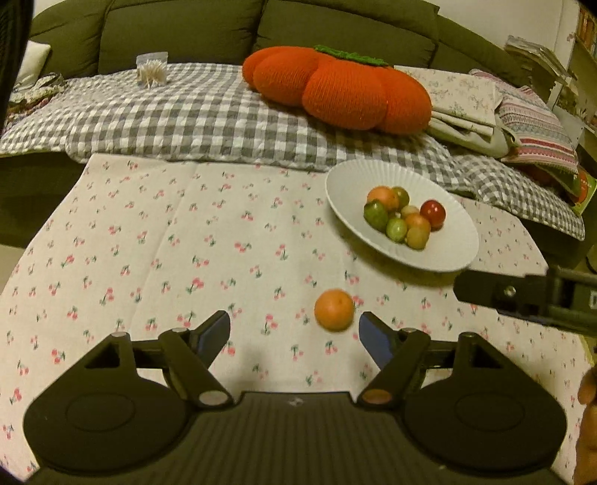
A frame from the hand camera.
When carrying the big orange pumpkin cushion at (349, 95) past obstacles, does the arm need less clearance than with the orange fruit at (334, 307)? no
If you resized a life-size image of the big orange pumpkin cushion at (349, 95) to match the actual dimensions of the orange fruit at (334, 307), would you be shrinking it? yes
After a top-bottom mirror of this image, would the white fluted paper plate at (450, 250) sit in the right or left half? right
